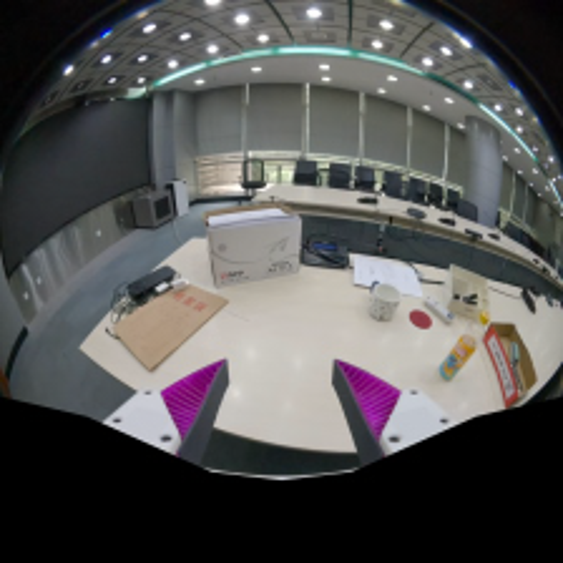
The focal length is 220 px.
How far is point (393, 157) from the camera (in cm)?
439.5
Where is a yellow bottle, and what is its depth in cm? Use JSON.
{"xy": [461, 355], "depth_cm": 37.1}
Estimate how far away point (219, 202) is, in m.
4.87
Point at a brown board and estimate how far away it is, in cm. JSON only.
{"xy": [169, 322], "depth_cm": 59.7}
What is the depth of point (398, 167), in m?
4.52
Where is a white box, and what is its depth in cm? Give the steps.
Pixel: (255, 245)
Edges: (208, 251), (301, 241)
Span in the image = sqrt((301 - 208)**2 + (251 - 241)**2) = 94 px
True span ~ 31.9 cm
Depth = focal length * true span / span in the image = 220 * 31.9 / 94 = 74.7 cm
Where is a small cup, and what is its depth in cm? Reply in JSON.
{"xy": [383, 302], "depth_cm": 59.2}
